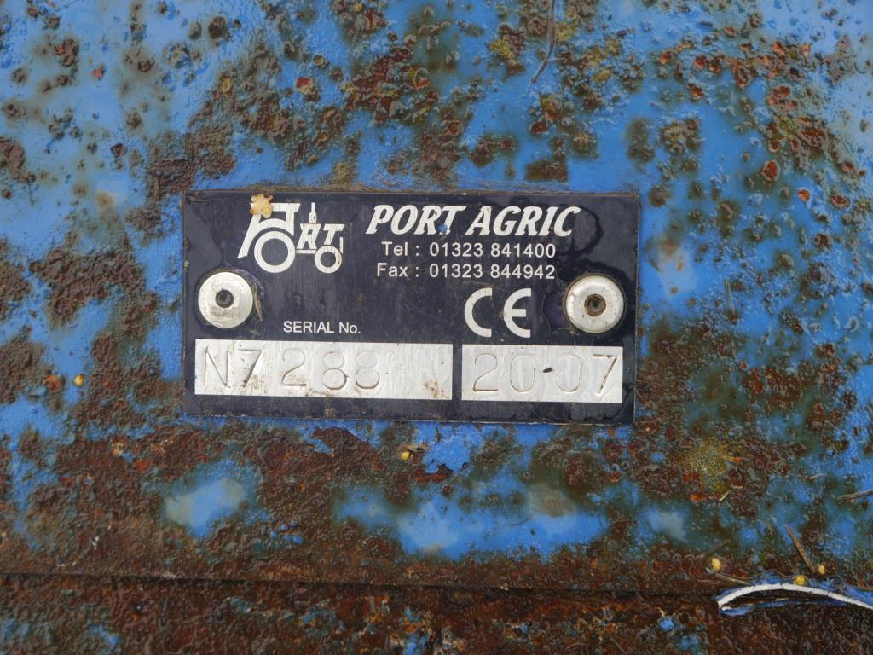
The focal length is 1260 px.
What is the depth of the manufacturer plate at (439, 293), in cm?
21.0
